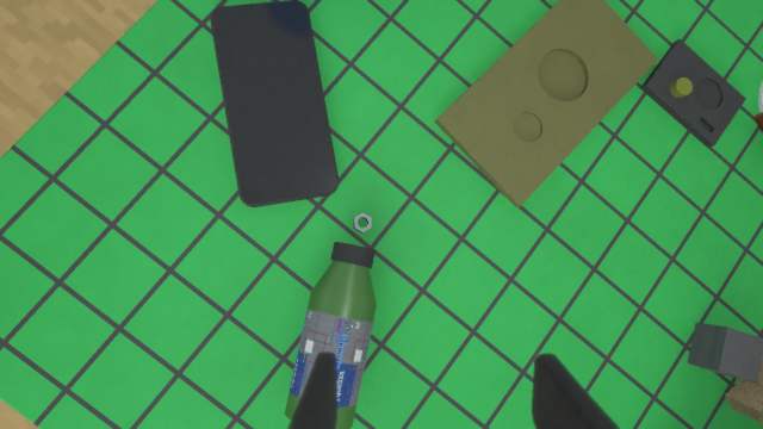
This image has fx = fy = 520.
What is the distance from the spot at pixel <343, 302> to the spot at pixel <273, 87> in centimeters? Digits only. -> 16.9
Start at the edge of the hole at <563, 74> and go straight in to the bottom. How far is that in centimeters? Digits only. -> 0.5
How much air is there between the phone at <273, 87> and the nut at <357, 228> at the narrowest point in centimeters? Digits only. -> 2.4
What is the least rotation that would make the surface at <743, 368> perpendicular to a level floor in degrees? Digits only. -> 90
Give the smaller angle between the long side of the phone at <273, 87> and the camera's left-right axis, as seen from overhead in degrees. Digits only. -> 79
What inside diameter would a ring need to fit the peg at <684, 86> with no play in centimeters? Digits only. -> 1.5
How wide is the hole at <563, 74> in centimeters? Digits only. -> 4.5
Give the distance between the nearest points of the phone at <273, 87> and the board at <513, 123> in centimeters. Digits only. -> 8.4
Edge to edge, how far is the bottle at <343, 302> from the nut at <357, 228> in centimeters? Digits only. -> 1.3
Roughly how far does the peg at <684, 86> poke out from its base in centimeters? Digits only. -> 0.8
